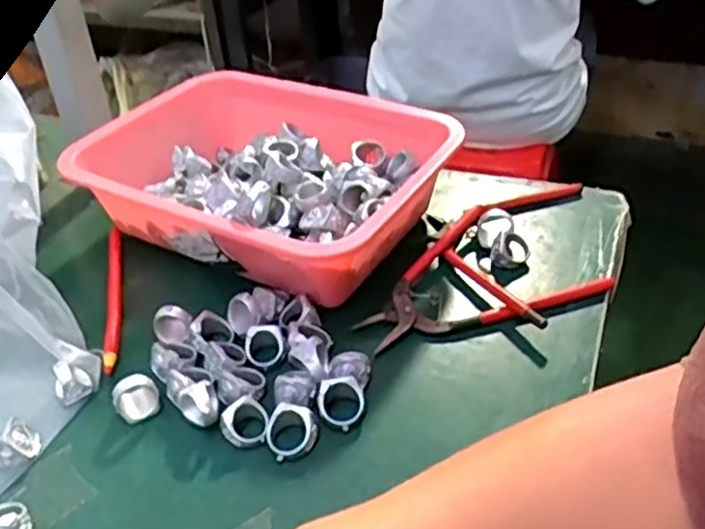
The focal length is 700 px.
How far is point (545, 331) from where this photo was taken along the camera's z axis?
43.0cm

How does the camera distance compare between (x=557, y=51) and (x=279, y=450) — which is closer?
(x=279, y=450)

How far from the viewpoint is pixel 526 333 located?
1.429 feet

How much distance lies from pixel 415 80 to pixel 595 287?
0.64 metres

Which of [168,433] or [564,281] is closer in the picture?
[168,433]

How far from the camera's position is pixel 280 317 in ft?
1.51

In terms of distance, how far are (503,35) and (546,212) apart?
1.503 ft

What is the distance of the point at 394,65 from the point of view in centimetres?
103.1

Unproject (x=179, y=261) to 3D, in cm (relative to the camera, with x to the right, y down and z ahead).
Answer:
(-12.9, -0.3, 52.2)

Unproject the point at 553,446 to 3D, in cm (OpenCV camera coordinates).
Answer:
(8.0, 7.2, 27.8)

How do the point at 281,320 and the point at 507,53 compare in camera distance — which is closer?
the point at 281,320

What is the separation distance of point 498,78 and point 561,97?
11.8cm

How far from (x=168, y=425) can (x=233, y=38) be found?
4.109ft

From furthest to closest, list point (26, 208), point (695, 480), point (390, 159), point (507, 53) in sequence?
1. point (507, 53)
2. point (390, 159)
3. point (26, 208)
4. point (695, 480)

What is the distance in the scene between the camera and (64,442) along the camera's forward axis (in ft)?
1.30

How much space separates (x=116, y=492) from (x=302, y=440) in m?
0.10

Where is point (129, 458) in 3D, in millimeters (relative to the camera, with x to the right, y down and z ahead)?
(-124, 108, 388)

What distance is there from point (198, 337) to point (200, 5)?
1.38 meters

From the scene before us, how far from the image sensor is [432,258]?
0.49m

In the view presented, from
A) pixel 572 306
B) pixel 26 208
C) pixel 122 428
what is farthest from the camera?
pixel 572 306

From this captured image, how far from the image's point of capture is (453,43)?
0.94 m

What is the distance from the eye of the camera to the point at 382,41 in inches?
40.48

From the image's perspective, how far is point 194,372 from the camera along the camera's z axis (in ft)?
1.39
